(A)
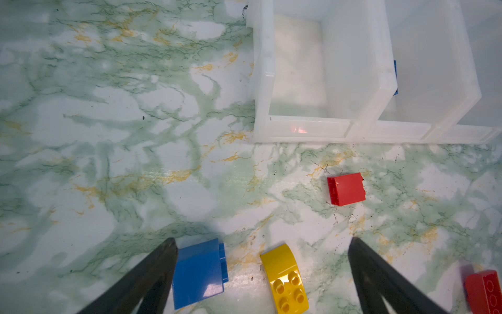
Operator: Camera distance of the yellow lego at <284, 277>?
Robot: ~174 mm
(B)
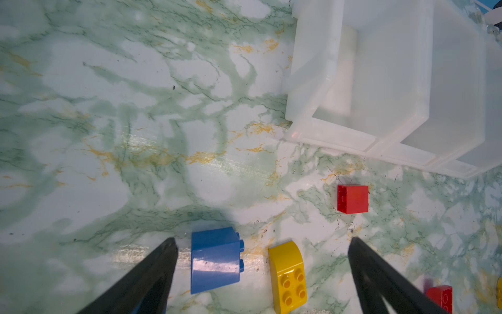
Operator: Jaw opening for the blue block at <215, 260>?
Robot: ~42 mm
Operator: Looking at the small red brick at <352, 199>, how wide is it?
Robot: ~42 mm
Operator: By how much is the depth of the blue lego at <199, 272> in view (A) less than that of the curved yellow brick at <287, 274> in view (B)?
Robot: 35 mm
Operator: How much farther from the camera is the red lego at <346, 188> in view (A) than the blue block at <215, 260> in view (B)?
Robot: 68 mm
